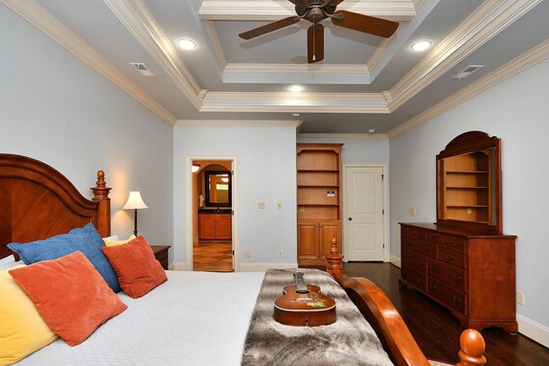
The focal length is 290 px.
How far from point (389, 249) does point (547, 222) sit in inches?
135

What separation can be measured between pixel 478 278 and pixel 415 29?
2.41 metres

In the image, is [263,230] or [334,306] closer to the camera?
[334,306]

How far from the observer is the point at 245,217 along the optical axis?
195 inches

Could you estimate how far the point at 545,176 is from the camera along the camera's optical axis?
8.16 feet

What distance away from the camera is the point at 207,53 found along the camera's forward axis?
305 cm

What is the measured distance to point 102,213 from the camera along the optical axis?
263 cm

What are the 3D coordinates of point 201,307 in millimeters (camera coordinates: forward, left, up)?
(1693, 423, -722)

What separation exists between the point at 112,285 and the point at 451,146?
155 inches

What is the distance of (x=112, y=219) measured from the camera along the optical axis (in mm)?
3028

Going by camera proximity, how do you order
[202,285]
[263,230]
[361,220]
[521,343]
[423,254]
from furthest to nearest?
[361,220]
[263,230]
[423,254]
[521,343]
[202,285]

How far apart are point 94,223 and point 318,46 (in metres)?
2.42

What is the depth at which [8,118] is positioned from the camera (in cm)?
182

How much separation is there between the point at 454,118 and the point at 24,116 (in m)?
4.37

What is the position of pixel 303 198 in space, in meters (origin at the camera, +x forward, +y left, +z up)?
(5.78, -0.58, -0.31)

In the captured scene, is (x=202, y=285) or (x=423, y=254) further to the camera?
(x=423, y=254)

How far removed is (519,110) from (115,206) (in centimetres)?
416

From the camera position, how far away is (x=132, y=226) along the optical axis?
11.4ft

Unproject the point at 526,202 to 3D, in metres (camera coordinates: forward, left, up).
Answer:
(2.67, -2.35, -0.18)

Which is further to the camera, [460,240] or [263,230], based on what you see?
[263,230]

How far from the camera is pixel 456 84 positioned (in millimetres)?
3280

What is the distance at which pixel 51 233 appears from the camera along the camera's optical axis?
82.3 inches

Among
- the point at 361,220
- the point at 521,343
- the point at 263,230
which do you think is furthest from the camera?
the point at 361,220
